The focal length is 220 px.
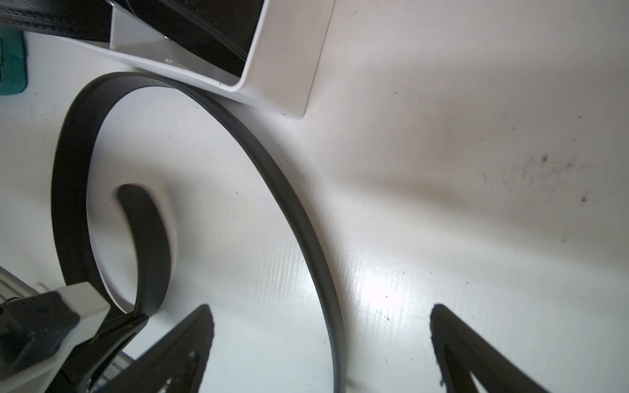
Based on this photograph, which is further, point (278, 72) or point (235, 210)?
point (235, 210)

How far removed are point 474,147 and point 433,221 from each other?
5.5cm

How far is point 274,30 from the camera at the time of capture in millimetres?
127

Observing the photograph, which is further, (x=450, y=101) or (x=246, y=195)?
(x=246, y=195)

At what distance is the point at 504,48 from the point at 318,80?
12.8cm

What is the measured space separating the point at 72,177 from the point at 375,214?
401 mm

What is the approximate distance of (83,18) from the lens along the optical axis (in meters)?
0.16

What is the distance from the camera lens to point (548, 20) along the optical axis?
0.446 ft

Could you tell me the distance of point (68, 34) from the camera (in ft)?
0.54

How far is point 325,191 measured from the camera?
189 mm

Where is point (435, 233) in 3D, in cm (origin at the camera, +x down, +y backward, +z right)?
(2.7, -16.3, 8.8)

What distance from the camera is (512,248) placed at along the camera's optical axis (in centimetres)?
14.8

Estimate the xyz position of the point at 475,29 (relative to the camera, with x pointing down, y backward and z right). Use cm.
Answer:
(-10.4, -14.8, 10.7)

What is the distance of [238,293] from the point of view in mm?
227

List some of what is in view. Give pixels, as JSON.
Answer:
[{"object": "loose belt", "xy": [298, 217]}]

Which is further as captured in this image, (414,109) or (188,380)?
(414,109)

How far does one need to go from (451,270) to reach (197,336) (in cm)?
16.3

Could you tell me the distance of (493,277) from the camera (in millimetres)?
153
